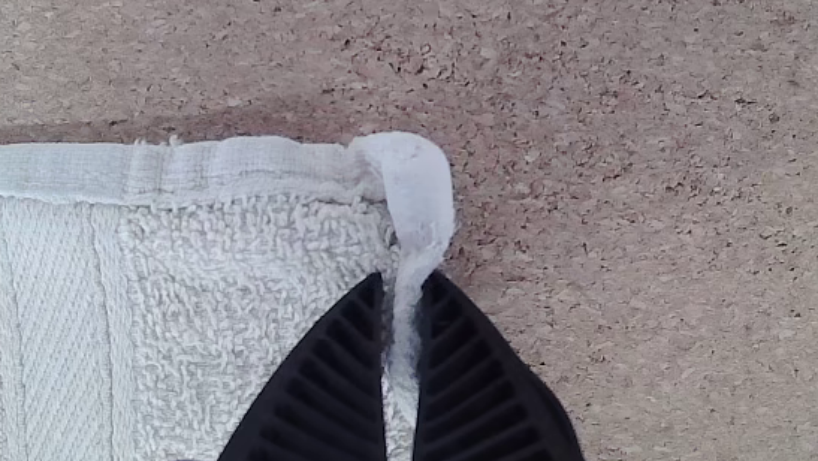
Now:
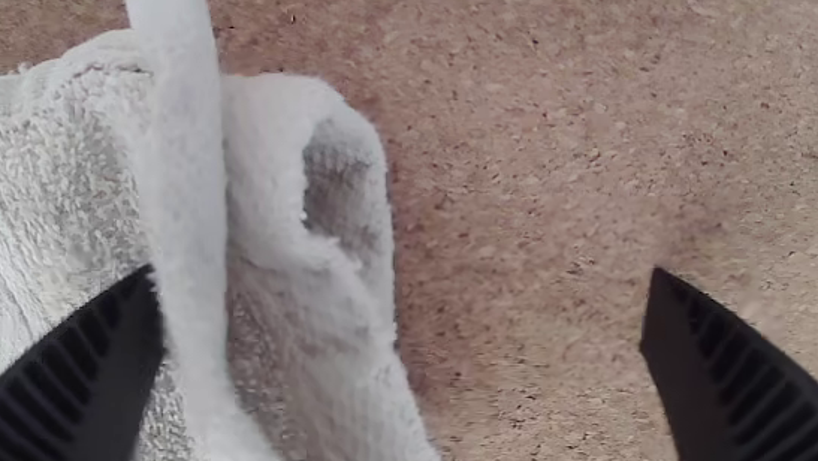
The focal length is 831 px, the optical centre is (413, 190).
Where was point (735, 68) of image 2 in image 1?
out of view
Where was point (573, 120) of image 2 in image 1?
[814, 428]
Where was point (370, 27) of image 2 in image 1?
[672, 364]
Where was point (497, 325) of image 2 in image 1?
out of view
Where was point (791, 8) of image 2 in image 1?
out of view
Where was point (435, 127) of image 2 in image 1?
[715, 446]
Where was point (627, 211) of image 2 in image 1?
out of view
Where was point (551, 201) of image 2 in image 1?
out of view
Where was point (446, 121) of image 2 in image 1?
[723, 440]
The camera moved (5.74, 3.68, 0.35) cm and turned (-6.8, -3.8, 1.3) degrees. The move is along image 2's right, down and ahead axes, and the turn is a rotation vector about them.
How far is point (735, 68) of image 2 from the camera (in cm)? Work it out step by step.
Match in image 1: out of view, so can't triangulate
Depth by eye ≈ 11.8 cm
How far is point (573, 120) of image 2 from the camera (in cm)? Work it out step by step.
Match in image 1: (814, 428)
Lens distortion: too large to triangulate
Depth by eye ≈ 12.1 cm
